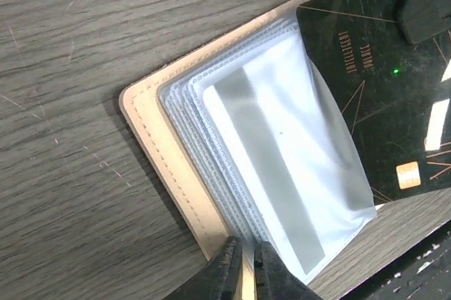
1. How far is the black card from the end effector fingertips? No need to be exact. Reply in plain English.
Estimated at 0.08 metres.
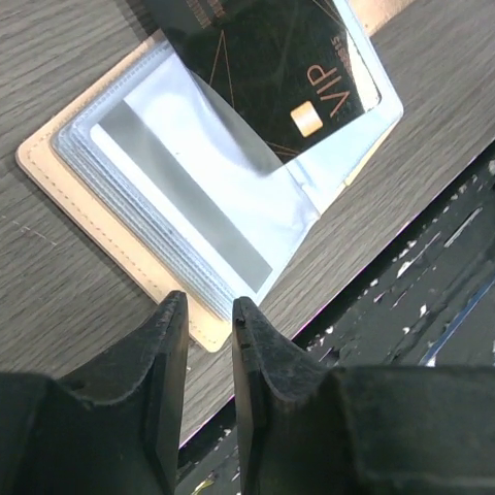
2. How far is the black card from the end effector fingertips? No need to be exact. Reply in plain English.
Estimated at 0.09 metres.
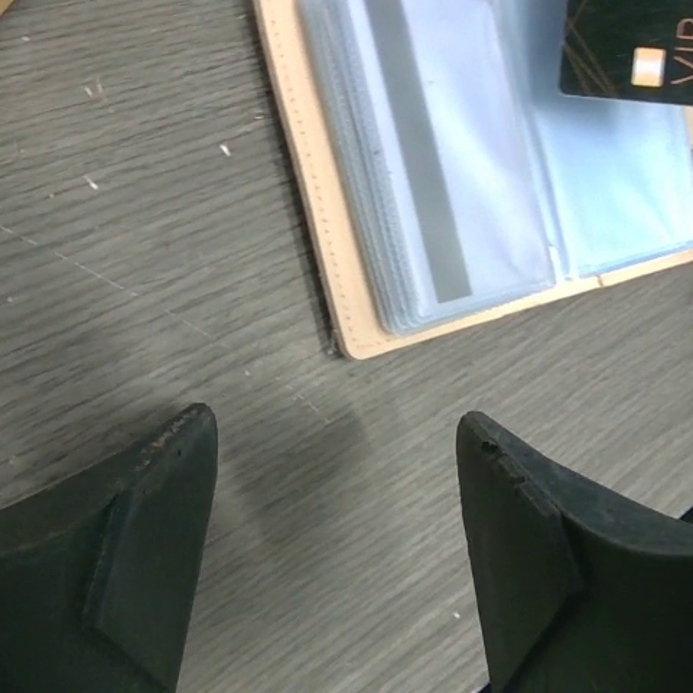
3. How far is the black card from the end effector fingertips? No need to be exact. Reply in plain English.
Estimated at 0.14 metres.
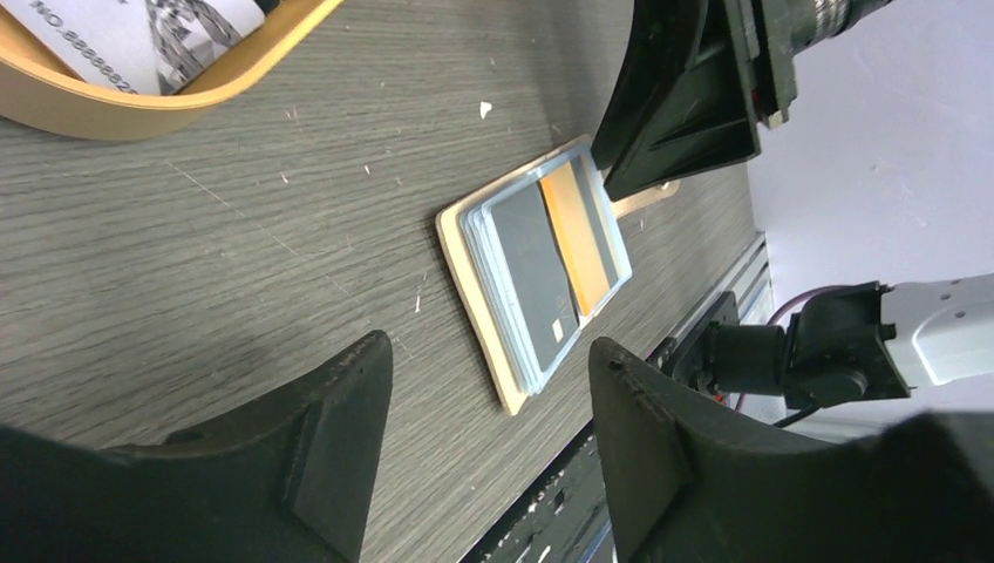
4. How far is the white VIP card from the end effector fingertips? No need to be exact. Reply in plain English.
Estimated at 0.12 metres.
